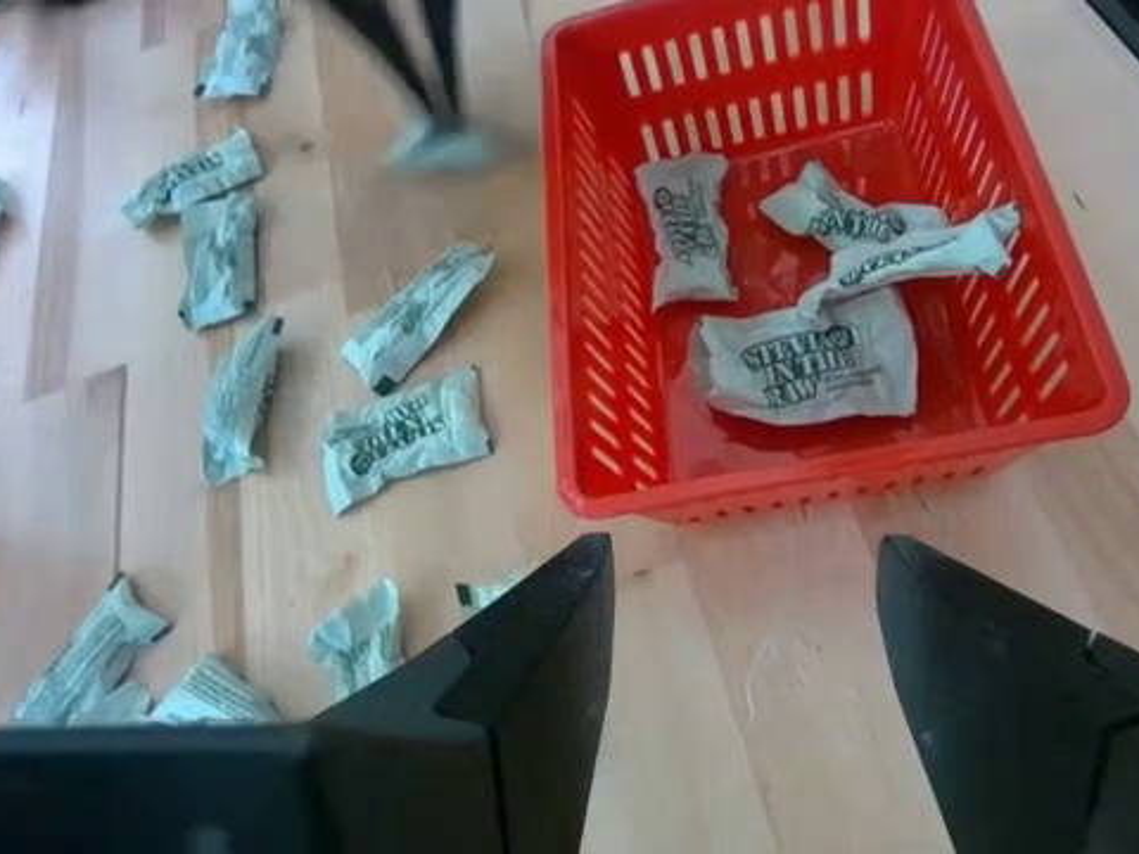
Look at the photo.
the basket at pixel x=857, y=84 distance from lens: 24 centimeters
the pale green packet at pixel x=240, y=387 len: 5 centimeters
